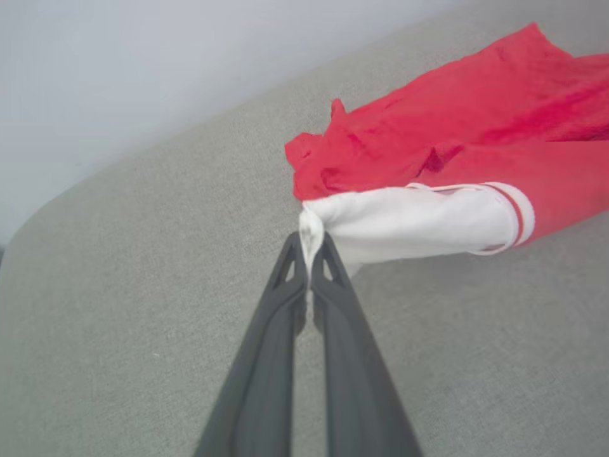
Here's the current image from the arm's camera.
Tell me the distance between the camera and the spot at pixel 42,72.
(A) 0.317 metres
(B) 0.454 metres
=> B
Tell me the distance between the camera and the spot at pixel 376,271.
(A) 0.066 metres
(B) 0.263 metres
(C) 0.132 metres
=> B
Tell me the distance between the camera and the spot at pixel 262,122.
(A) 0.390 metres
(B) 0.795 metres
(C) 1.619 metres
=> A
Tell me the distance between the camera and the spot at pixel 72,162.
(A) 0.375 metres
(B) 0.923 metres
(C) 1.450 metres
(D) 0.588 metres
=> D
